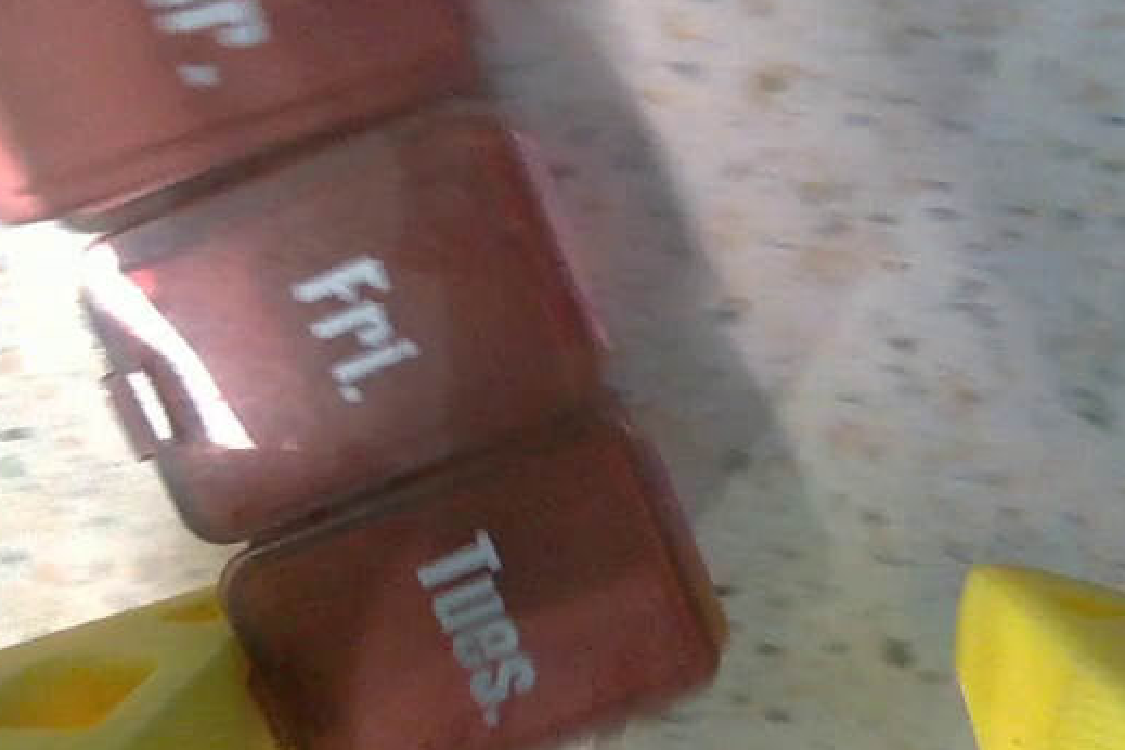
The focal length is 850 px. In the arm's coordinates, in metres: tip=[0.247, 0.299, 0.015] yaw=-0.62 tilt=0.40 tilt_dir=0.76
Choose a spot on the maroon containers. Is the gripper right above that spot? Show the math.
Maroon containers: at (345, 330)
Spot straight below the gripper: (642, 610)
Offset right in the picture ≈ -0.027 m
Offset up in the picture ≈ 0.034 m
Picture right, in the arm's axes = (cos(yaw), sin(yaw)) = (cos(-0.62), sin(-0.62)) = (0.814, -0.581)
Picture up, in the arm's axes = (-sin(yaw), cos(yaw)) = (0.581, 0.814)
Move = offset right × picture right + offset up × picture up = -0.027 × (0.814, -0.581) + 0.034 × (0.581, 0.814) = (-0.002, 0.043) m
New position = tip + move = (0.247, 0.299) + (-0.002, 0.043) = (0.245, 0.342) m
Length of the move = √((-0.002)² + 0.043²) = 0.043 m
Lined up (within 0.02 m)? 0.043 ≥ 0.02, so no
